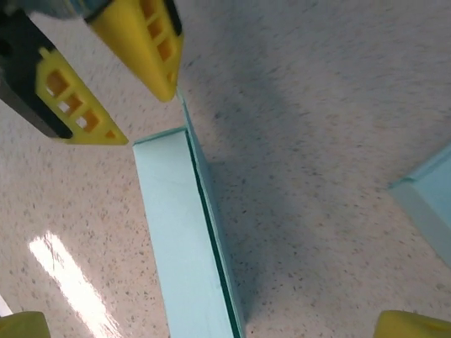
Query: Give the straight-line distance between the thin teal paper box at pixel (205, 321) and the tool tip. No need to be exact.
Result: 11 cm
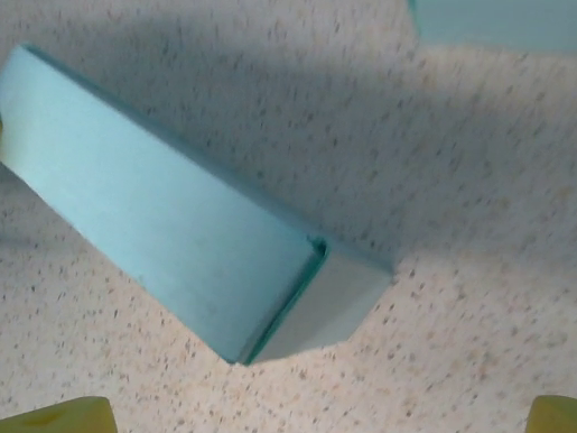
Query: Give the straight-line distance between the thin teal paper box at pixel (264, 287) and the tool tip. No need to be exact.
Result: 4 cm
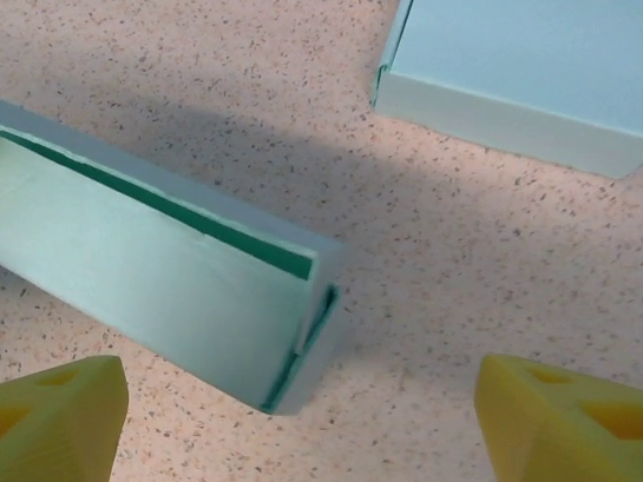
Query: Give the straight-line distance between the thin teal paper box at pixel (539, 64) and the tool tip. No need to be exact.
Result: 23 cm
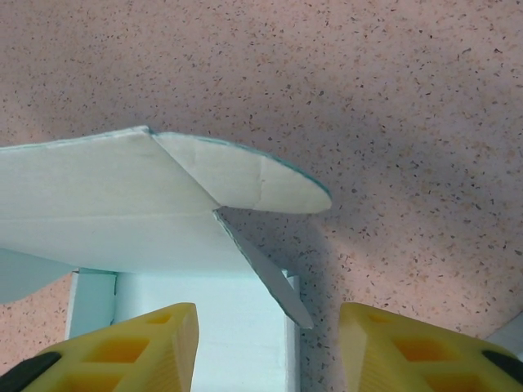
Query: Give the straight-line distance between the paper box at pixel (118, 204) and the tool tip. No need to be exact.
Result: 6 cm
